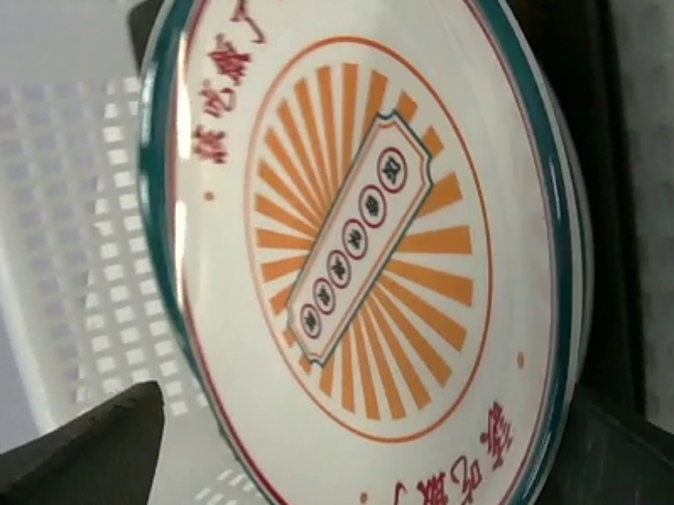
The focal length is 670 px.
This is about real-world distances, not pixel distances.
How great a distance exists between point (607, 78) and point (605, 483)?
100 millimetres

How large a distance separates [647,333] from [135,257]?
0.701 feet

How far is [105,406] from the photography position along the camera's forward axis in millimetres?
133

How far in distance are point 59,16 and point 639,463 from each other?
0.883 ft

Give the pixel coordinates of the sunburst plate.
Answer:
(369, 228)

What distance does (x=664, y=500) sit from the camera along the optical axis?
90mm

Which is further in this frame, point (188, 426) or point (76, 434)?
point (188, 426)

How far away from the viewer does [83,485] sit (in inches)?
4.22

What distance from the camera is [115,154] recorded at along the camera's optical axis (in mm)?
296

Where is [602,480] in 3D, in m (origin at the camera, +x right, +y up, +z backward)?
(0.047, -0.040, -0.113)

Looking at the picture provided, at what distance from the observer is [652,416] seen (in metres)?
0.20

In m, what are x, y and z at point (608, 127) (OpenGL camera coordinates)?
(0.067, 0.031, -0.164)

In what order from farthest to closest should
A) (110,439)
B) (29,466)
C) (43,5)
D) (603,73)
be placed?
(43,5) → (603,73) → (110,439) → (29,466)

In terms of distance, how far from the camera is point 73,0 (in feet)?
0.90

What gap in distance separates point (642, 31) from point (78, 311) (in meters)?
0.24

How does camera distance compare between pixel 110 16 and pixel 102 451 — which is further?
pixel 110 16

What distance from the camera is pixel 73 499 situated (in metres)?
0.10

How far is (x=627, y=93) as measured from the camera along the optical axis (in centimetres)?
18.8
